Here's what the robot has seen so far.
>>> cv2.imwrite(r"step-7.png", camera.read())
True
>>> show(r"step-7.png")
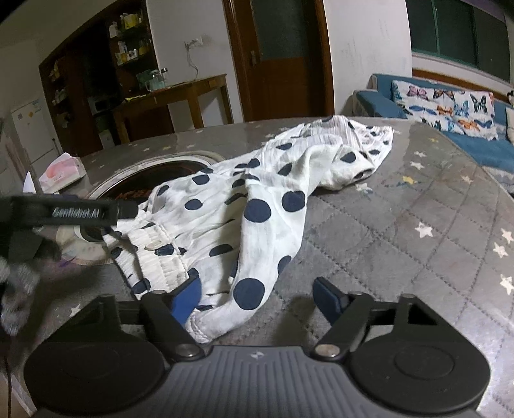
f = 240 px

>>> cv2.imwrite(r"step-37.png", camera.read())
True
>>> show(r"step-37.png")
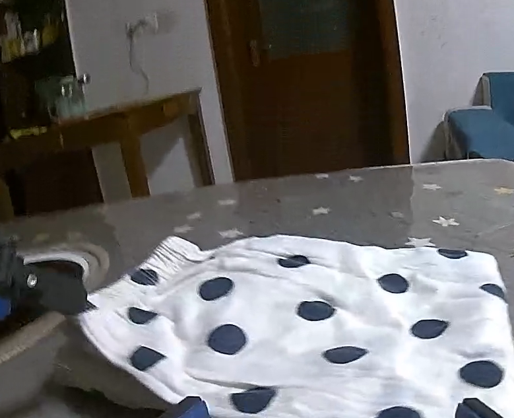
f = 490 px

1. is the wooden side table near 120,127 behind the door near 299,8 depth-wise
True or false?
False.
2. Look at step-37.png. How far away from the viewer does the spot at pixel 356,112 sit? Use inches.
About 97.1 in.
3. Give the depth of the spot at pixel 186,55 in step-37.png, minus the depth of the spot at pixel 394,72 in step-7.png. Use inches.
33.2 in.
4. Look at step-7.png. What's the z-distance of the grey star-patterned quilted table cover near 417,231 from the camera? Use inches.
About 7.7 in.
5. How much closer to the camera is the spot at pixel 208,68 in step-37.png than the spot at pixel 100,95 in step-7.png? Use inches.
15.1 in.
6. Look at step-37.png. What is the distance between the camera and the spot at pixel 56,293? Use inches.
About 9.2 in.
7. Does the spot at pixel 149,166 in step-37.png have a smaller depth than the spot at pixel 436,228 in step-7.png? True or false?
False.
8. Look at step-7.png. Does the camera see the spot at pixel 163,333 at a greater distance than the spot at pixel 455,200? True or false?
False.
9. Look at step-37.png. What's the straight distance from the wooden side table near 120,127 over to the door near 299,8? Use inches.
About 48.5 in.
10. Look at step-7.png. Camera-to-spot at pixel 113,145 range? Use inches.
About 130.2 in.
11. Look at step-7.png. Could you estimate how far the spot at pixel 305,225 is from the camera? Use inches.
About 9.1 in.
